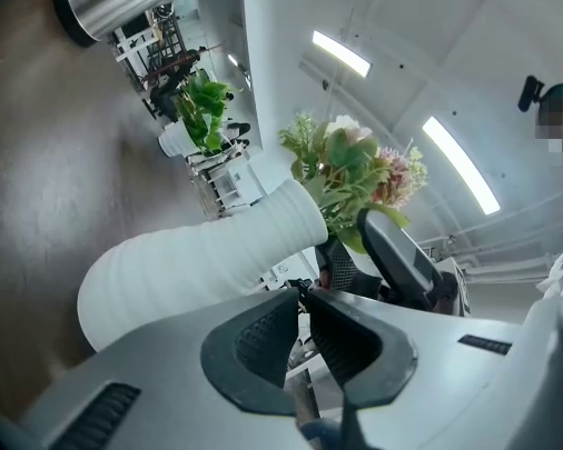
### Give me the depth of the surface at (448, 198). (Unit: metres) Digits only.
1.92

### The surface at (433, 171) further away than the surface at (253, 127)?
No

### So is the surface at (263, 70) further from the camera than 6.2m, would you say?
No

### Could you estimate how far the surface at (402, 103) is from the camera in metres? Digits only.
1.85

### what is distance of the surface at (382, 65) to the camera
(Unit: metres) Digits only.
1.69

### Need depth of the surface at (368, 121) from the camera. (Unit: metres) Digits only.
2.53

